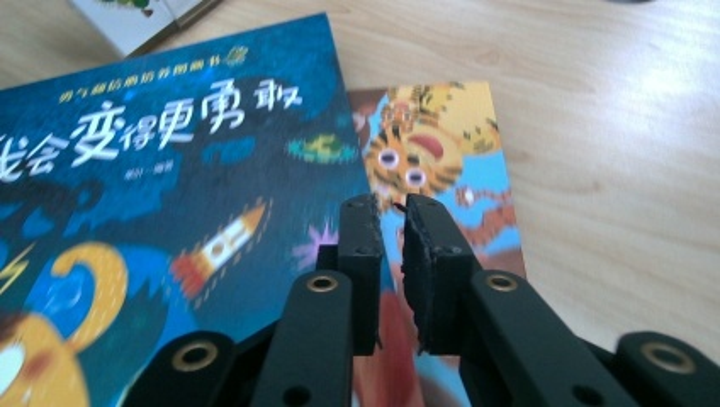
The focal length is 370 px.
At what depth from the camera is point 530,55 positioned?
0.213 meters

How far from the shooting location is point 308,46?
7.67 inches

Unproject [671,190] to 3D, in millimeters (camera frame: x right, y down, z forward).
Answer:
(136, -5, 159)

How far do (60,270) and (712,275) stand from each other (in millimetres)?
251

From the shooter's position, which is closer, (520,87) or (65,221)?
(65,221)

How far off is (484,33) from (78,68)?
0.284 m

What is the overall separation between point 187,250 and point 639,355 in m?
0.137

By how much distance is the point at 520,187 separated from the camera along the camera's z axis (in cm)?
17.0

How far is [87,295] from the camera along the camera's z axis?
0.135m

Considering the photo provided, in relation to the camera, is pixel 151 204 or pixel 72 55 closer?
pixel 151 204

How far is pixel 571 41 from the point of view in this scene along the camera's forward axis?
0.215 meters

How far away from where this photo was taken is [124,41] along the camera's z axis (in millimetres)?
244

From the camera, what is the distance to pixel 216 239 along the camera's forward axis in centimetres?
14.1

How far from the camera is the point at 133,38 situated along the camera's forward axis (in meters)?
0.247

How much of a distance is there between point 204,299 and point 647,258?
0.559ft

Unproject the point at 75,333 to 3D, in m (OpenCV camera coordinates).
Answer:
(-0.100, 0.046, 0.129)

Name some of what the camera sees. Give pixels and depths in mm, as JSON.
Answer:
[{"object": "blue book", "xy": [168, 170], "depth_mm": 162}, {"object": "tiger book", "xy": [433, 153], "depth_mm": 159}]

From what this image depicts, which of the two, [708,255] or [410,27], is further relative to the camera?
[410,27]
